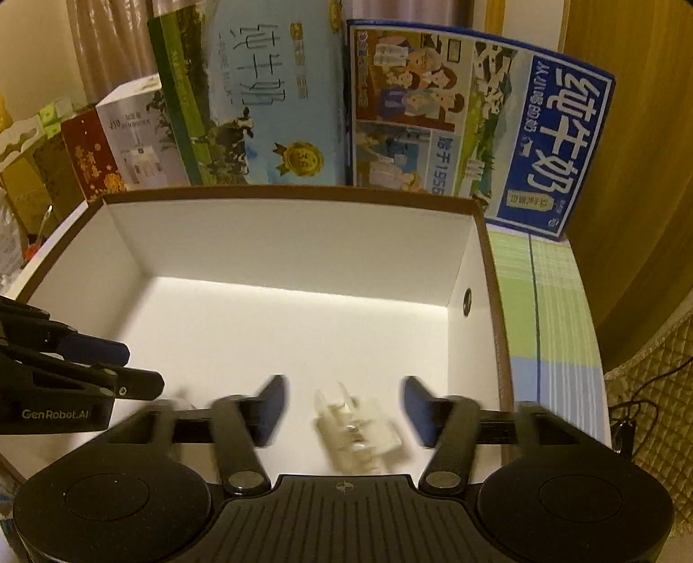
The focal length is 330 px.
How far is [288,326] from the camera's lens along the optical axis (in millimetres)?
291

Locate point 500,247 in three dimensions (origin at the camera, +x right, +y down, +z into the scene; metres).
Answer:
(0.176, -0.041, 0.357)

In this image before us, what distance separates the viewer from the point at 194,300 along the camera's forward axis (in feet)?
1.030

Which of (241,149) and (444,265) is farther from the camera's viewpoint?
(241,149)

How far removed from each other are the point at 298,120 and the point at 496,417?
328 millimetres

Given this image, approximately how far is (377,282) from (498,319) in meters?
0.142

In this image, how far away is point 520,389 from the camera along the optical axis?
24.2 centimetres

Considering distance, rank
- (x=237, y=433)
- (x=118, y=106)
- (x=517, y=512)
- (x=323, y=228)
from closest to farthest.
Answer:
(x=517, y=512) < (x=237, y=433) < (x=323, y=228) < (x=118, y=106)

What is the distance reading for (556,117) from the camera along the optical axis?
10.40 inches

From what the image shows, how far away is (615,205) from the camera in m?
0.398

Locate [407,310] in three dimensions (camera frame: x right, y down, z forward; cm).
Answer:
(5.4, 2.6, 29.7)

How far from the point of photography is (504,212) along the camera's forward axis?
1.206ft

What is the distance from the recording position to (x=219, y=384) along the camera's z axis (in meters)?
0.253

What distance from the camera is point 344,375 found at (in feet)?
0.849

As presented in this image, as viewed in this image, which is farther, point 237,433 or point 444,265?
point 444,265

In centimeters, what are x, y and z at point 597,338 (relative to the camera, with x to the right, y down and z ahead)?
(58.4, 12.2, 61.4)

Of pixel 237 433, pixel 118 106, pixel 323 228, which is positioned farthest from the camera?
pixel 118 106

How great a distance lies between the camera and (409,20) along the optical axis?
89.9cm

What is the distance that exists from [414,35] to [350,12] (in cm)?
8.0

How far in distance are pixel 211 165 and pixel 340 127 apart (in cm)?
16.8

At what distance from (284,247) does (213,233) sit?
66mm

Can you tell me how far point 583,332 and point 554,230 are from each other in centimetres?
14.1
